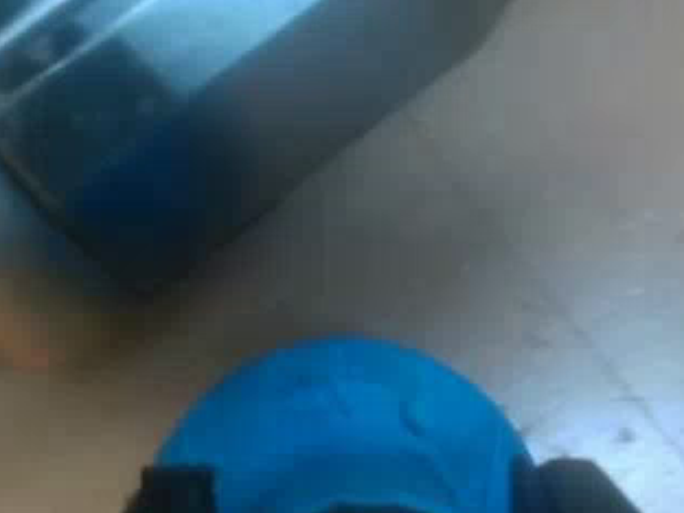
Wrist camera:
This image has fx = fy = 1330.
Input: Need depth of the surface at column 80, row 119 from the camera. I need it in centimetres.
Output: 13.8
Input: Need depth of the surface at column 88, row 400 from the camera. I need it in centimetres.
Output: 18.6
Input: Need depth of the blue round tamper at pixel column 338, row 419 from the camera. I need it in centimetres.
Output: 13.7
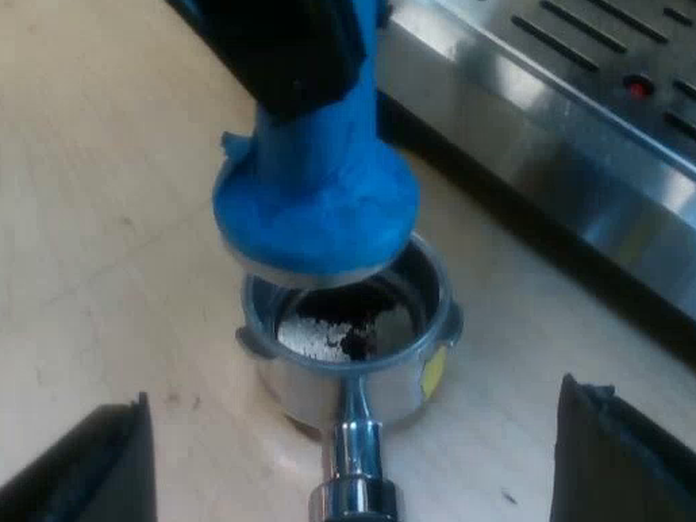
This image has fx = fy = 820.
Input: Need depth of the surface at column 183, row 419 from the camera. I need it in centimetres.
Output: 25.0
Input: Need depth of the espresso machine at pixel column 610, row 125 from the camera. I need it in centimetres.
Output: 26.3
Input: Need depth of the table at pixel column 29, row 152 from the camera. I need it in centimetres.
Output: 31.8
